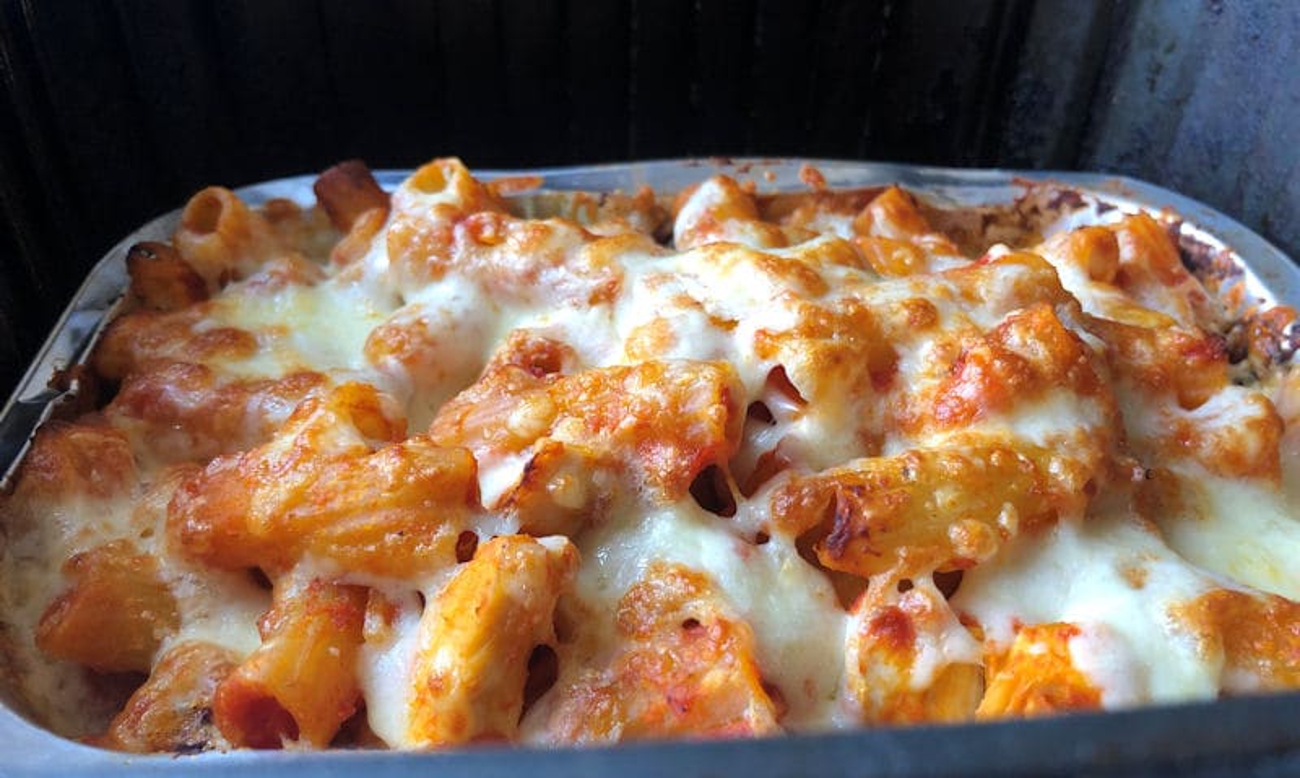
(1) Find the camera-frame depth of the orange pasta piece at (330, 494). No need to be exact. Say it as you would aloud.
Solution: two hundred thirty-two millimetres
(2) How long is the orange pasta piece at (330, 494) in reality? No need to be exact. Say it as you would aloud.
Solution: forty-five millimetres
